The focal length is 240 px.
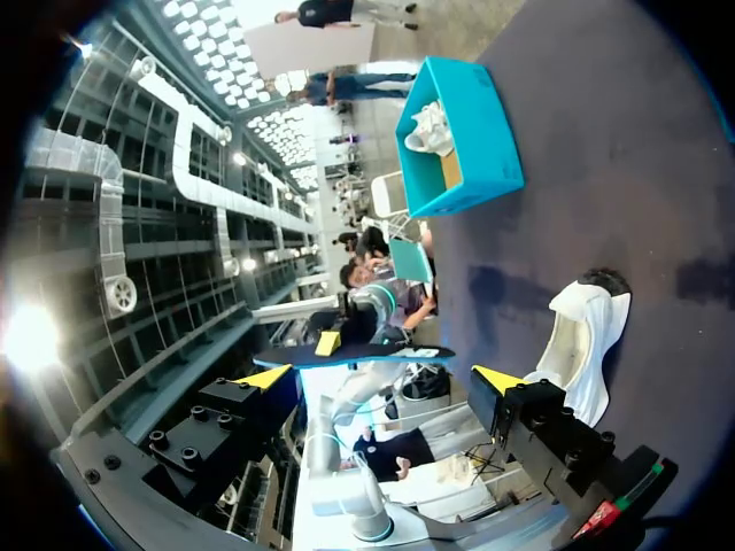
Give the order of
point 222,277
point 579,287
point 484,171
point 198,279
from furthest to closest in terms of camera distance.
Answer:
1. point 222,277
2. point 198,279
3. point 484,171
4. point 579,287

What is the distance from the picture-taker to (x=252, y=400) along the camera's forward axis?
70 millimetres

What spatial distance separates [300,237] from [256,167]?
275.9 cm

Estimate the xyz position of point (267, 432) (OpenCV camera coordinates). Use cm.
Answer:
(-4.6, 6.0, 7.4)

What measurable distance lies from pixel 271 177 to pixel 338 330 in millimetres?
7961

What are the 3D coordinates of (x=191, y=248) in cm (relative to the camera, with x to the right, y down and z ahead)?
(-406.8, -71.2, 389.3)

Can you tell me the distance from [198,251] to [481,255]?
18.571 feet

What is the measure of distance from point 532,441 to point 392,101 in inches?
180.36

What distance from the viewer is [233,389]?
0.071 metres

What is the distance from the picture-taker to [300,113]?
577.4 cm

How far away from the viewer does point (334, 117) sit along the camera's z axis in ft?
20.491

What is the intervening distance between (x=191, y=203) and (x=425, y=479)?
20.873 ft

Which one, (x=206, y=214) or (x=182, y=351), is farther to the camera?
(x=206, y=214)

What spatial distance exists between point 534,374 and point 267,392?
317 millimetres

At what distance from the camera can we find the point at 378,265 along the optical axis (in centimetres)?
185.6

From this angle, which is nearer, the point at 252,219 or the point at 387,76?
the point at 387,76

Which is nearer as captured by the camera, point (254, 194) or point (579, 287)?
point (579, 287)

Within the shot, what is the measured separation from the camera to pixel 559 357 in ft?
0.887

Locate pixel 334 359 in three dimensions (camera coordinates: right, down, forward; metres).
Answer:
(-0.058, 0.092, 0.272)

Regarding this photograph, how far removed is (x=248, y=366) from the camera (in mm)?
5349

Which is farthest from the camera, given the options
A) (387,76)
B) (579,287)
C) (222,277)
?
(222,277)

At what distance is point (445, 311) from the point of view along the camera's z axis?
3.156 ft

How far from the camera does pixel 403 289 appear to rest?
1.856m
